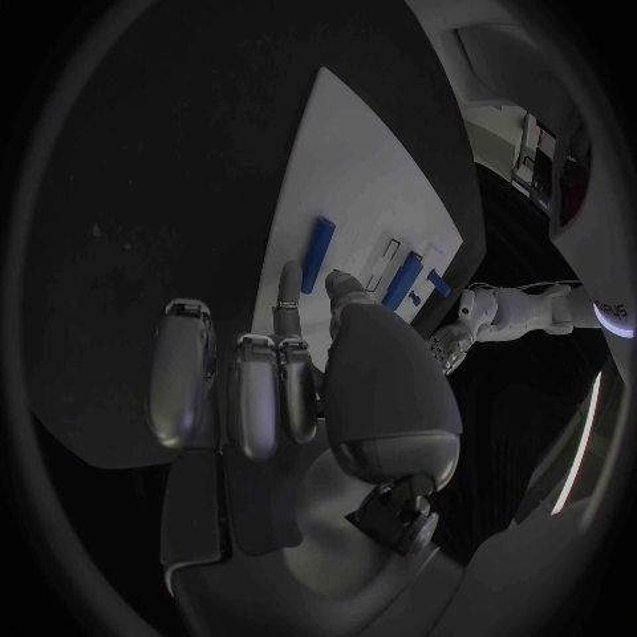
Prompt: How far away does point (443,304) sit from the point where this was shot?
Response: It's roughly 48.2 cm from the lens.

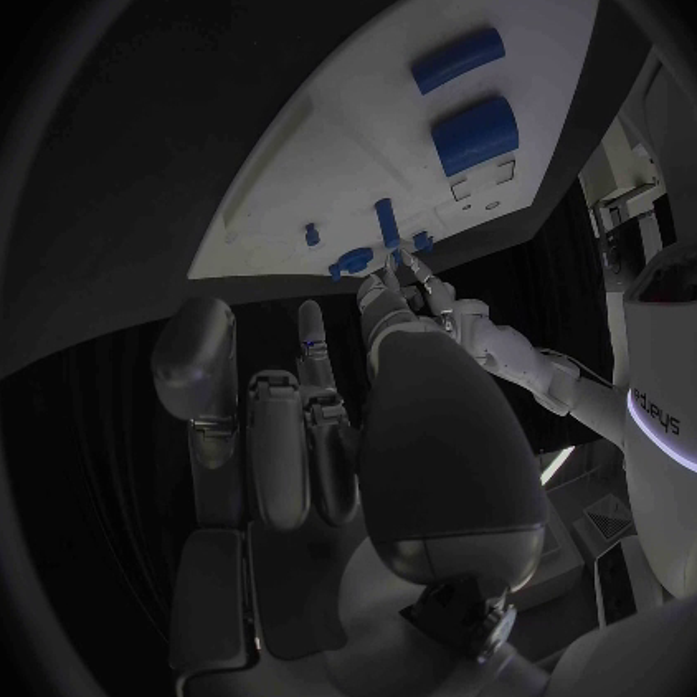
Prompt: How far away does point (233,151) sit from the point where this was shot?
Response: It's roughly 10.9 cm from the lens.

